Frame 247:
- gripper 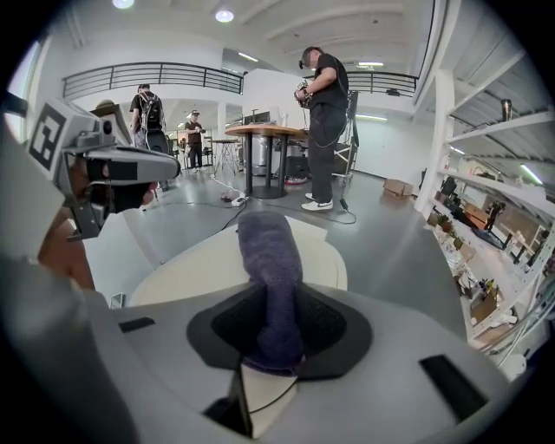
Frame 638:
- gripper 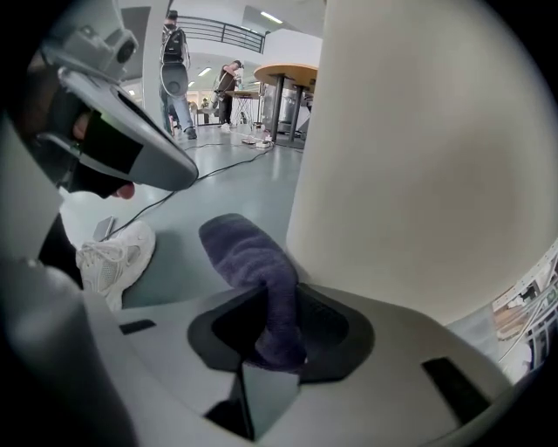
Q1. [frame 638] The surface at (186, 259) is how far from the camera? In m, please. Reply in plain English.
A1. Along the camera's viewing axis, the surface at (186, 259) is 0.23 m out.

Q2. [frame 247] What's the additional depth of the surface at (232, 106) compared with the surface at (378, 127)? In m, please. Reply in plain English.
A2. The surface at (232, 106) is farther from the camera than the surface at (378, 127) by 0.57 m.

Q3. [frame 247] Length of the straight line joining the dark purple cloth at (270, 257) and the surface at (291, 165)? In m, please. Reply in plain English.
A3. A string stretched from the dark purple cloth at (270, 257) to the surface at (291, 165) would measure 2.11 m.

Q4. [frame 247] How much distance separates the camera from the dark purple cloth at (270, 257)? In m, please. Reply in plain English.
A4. Looking through the camera, the dark purple cloth at (270, 257) is about 0.11 m away.

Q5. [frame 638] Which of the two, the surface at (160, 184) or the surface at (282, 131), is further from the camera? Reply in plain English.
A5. In terms of distance to the camera, between the surface at (160, 184) and the surface at (282, 131) the larger belongs to the surface at (282, 131).

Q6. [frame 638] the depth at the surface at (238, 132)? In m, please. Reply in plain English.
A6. The surface at (238, 132) appears at a camera distance of 1.95 m.

